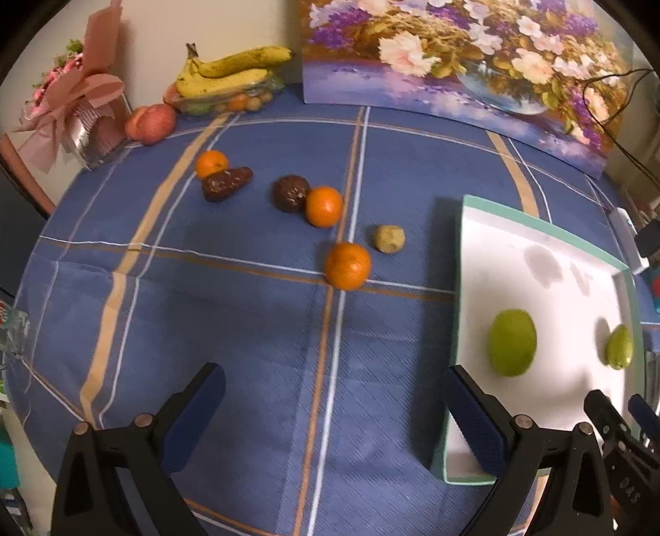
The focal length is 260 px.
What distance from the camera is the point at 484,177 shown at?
0.839ft

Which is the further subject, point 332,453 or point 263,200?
point 263,200

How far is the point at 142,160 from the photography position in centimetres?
32.0

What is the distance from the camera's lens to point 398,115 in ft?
1.072

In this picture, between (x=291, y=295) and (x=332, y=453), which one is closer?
(x=332, y=453)

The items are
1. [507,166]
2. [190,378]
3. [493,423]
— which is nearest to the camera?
[493,423]

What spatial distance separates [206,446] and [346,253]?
179 mm

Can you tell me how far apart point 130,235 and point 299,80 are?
1.265 ft

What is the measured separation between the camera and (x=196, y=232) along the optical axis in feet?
0.771

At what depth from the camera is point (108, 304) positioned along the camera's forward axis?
0.657 ft

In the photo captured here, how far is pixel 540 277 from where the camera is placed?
19.7 centimetres

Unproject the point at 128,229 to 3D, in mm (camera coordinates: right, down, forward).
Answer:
(-247, -53, 246)

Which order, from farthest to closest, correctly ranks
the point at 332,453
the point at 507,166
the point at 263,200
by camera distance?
1. the point at 507,166
2. the point at 263,200
3. the point at 332,453

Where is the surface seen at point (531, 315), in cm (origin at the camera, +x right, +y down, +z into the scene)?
(18.2, 3.9, 18.0)

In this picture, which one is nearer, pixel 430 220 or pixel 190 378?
pixel 190 378

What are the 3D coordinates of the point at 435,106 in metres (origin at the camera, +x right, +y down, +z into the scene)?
(0.159, -0.250, 0.318)

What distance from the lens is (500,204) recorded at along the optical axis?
20.2cm

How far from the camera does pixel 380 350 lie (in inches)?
6.99

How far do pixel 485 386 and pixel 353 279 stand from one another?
0.430ft

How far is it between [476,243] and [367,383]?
16.0 centimetres

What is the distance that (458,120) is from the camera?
0.324 m

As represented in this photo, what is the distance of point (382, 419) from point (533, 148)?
470mm

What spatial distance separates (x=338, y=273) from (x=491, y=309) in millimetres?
132
